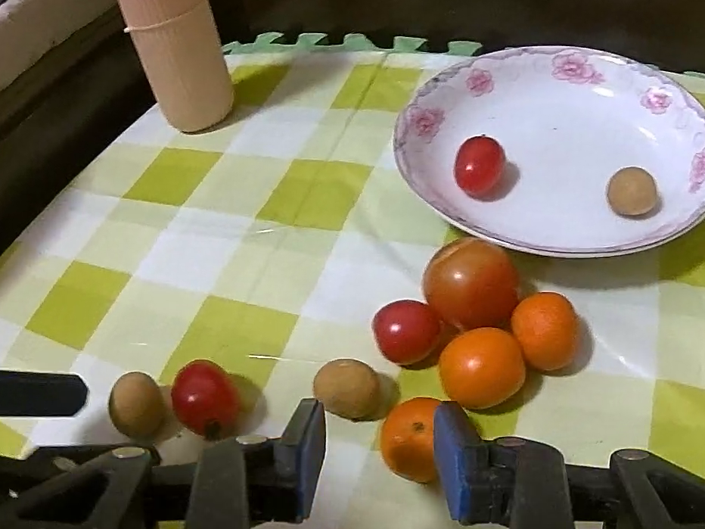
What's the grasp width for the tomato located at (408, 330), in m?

I'd say 0.029 m.

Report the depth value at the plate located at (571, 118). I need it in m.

The plate located at (571, 118) sits about 0.329 m away.

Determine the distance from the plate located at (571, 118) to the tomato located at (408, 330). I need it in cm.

Somewhere around 18.7 cm.

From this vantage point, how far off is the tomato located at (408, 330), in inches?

The tomato located at (408, 330) sits about 9.5 in away.

